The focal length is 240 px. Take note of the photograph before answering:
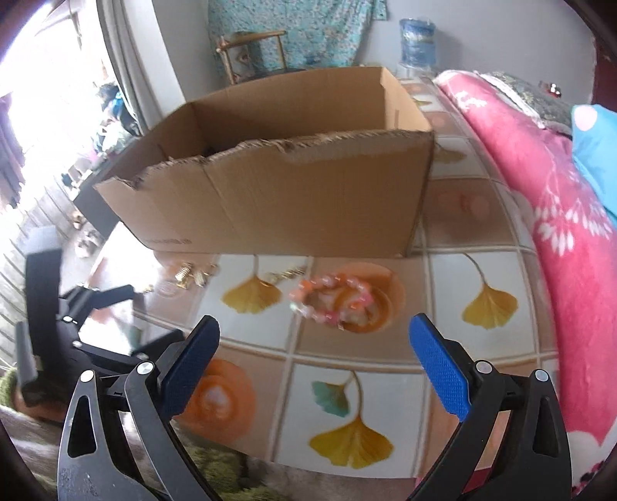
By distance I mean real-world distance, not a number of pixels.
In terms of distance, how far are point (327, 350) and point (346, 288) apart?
0.050 m

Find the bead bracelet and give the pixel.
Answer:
[333,301]

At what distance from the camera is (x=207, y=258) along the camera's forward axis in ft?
0.723

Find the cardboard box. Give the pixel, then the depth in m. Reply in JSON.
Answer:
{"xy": [293, 197], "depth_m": 0.159}

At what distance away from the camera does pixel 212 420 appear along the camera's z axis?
0.128 metres

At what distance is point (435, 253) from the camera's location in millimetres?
181

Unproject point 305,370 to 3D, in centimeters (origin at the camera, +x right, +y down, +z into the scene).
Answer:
(-0.7, 7.8, 14.6)

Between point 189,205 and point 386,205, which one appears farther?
point 189,205

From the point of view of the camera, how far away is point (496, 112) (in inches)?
10.95

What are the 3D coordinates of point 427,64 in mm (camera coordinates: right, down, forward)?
(773, -1299, 1095)

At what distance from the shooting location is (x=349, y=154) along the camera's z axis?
0.127 metres

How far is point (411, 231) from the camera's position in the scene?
0.546 feet

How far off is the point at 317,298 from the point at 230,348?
3.08 inches

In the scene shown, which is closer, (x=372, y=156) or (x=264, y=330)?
(x=372, y=156)

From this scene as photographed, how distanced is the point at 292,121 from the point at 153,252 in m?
0.265

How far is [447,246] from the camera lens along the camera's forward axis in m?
0.181

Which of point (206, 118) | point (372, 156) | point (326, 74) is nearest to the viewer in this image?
point (372, 156)

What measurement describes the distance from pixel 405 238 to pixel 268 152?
4.56 inches

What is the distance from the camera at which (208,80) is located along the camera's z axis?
1.357m
